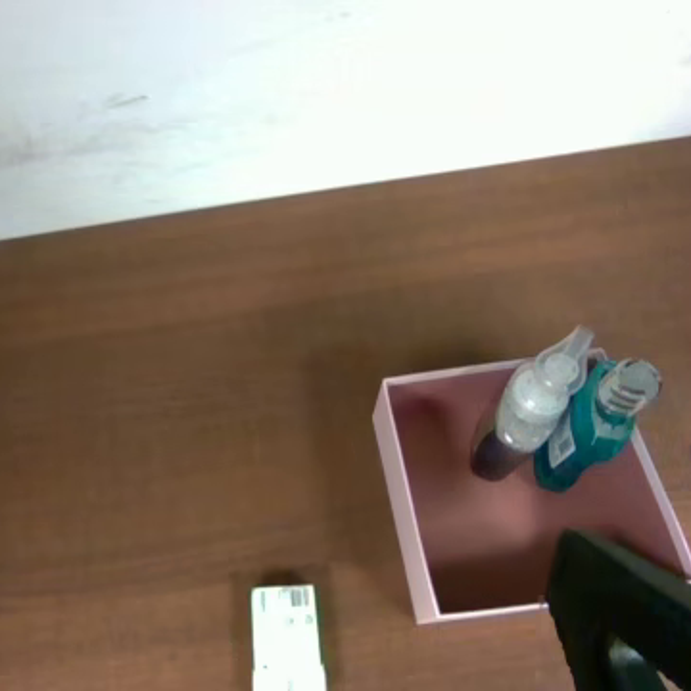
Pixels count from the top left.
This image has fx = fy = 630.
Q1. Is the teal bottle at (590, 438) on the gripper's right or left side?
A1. Should be right.

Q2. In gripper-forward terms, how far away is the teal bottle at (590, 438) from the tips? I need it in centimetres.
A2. 31.5 centimetres forward.

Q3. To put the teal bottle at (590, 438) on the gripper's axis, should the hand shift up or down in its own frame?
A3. The gripper should go down.

